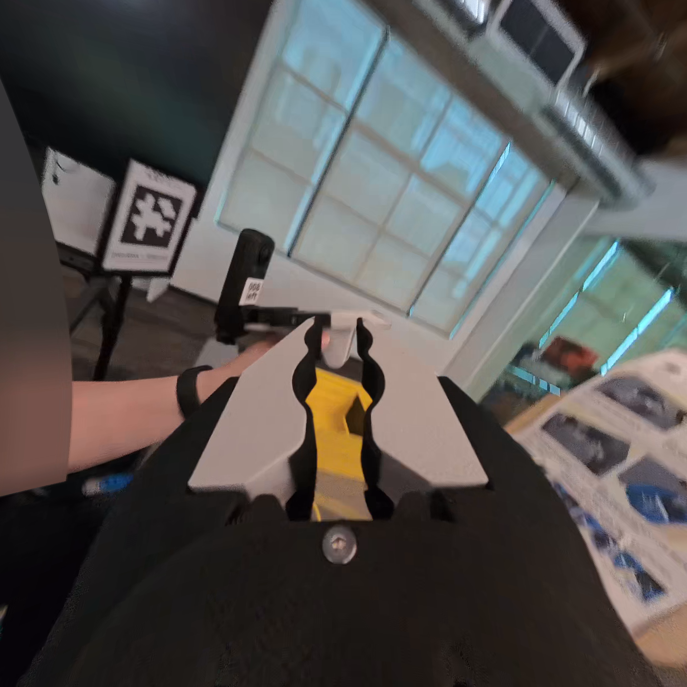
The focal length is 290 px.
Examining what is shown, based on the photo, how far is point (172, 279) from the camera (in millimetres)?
2686

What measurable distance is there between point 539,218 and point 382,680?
4188 mm

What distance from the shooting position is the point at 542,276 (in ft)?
10.250

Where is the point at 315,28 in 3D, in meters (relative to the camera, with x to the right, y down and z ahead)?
(-0.222, -2.490, 2.275)

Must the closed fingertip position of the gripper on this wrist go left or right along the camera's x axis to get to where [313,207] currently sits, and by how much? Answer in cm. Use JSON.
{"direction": "left", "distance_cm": 29.1}

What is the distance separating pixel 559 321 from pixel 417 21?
3783mm

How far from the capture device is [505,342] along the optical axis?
3538 millimetres

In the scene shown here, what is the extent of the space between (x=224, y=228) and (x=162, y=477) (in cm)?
297.0

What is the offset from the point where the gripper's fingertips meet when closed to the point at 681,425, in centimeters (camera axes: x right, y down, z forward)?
(51.9, 13.7, 28.7)

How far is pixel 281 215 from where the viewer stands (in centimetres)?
275.1

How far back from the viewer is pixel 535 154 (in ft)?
9.728

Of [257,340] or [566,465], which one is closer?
[257,340]

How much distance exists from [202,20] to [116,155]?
585 mm

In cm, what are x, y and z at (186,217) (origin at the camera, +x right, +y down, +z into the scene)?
(-45.3, -36.6, 83.5)

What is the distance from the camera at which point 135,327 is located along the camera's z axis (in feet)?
6.385

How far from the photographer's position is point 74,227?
88.16 inches

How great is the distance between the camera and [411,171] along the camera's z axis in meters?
2.868

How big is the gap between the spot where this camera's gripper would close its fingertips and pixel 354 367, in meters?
3.153

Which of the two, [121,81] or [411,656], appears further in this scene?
[121,81]

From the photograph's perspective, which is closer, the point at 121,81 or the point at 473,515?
the point at 473,515

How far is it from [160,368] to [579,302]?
196.21 inches

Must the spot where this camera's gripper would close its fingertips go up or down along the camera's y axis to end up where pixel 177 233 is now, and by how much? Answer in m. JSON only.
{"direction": "up", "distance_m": 0.309}

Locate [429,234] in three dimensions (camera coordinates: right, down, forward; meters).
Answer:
(0.940, -1.199, 3.161)

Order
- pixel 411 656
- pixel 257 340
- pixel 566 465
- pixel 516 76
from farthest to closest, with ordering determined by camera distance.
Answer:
pixel 516 76 → pixel 566 465 → pixel 257 340 → pixel 411 656

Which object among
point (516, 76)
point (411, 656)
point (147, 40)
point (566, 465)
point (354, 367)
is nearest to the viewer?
point (411, 656)

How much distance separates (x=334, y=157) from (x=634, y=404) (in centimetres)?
289.9

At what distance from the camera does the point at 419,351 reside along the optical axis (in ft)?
12.091
